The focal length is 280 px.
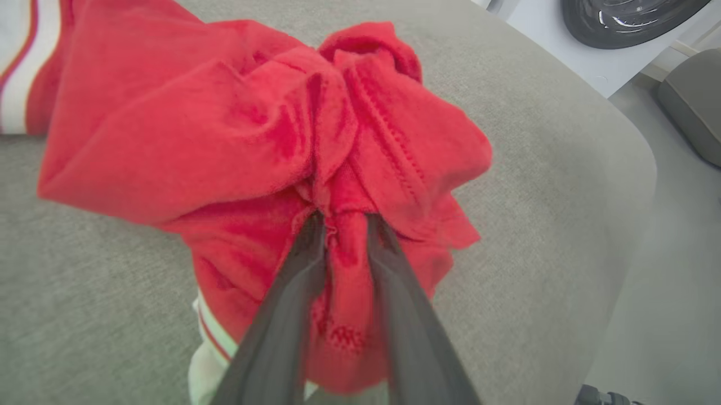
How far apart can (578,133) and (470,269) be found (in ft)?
0.765

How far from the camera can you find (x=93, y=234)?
4.41 inches

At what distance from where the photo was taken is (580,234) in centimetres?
21.4

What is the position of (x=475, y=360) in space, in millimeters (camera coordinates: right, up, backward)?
(60, -86, -140)

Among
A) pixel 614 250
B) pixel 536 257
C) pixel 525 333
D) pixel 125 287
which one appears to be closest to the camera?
pixel 125 287

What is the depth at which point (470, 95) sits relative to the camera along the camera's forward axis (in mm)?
249

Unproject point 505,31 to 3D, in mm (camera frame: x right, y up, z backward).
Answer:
(204, 225, -375)

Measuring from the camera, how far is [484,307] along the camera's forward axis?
0.509 feet

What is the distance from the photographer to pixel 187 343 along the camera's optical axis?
10.5cm

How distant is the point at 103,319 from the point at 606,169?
39.7cm

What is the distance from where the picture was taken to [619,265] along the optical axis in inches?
8.49

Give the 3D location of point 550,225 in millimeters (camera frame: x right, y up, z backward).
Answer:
(144, -24, -204)

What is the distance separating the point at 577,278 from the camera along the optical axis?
0.627 feet

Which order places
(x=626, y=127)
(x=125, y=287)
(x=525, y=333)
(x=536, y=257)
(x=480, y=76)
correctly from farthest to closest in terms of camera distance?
(x=626, y=127), (x=480, y=76), (x=536, y=257), (x=525, y=333), (x=125, y=287)

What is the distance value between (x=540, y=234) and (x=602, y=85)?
4.025 ft

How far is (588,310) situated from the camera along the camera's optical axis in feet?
0.596

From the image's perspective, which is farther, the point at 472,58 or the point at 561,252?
the point at 472,58

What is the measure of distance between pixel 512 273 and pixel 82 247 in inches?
8.70

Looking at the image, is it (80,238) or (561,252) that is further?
(561,252)

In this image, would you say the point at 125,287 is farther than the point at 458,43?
No

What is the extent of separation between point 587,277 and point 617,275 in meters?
0.040

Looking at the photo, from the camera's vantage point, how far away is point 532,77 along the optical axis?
31.5cm

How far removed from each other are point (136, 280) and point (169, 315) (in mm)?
20
